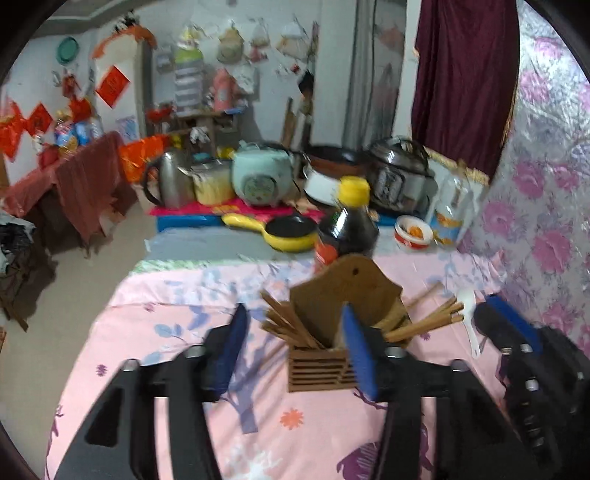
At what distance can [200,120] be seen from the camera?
1531 mm

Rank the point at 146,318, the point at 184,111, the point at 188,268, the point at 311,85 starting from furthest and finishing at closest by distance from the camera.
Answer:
the point at 311,85
the point at 184,111
the point at 188,268
the point at 146,318

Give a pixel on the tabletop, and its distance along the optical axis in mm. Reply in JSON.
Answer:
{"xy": [177, 317], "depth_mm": 380}

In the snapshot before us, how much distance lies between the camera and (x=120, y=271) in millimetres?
1117

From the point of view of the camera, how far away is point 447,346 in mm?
335

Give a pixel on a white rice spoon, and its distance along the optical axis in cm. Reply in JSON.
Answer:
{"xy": [468, 317], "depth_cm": 38.5}

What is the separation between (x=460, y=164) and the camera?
0.507 meters

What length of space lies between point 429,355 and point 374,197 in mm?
609

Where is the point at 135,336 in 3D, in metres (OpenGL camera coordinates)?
(-0.299, -0.159, -0.323)

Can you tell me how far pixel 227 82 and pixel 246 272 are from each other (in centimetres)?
169.6

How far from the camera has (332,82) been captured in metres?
1.582

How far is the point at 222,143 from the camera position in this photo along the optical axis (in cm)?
176.7

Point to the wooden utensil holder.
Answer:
[332,332]

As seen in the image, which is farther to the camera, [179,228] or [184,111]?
[184,111]

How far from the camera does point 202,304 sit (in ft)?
1.352

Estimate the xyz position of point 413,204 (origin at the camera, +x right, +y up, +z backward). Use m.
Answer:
(0.458, 0.184, -0.790)

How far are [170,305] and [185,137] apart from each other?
171.1cm

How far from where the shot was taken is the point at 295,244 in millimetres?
568

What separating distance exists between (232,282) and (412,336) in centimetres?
36.8

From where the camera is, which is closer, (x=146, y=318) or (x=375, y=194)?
(x=146, y=318)

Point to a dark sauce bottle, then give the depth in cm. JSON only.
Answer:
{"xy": [346, 229], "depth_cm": 24.6}
